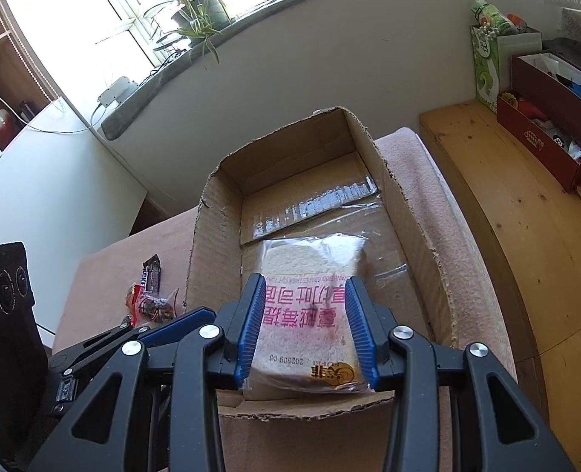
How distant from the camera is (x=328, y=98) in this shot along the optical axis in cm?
62.1

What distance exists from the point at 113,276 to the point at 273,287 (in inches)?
15.48

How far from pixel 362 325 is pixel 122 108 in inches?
33.55

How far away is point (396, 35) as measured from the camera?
466 mm

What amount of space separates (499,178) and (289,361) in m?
0.569

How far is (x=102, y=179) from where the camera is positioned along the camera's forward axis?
0.692m

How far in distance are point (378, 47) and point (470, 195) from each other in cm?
41.9

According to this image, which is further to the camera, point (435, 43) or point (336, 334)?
point (435, 43)

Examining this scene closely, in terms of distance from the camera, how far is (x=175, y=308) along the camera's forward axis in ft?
0.929

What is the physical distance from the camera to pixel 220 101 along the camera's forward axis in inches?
24.39

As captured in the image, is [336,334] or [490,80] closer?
[336,334]

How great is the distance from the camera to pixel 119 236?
733 millimetres

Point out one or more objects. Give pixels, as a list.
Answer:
- clear-bagged sliced bread loaf [306, 322]

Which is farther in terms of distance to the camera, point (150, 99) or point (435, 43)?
point (150, 99)

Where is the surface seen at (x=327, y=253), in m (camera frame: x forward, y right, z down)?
(0.188, 0.027, 0.012)

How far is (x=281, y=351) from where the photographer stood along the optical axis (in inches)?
5.96

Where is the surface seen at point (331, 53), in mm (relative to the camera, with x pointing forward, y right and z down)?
(522, 96, -442)

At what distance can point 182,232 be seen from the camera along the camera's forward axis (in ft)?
1.215
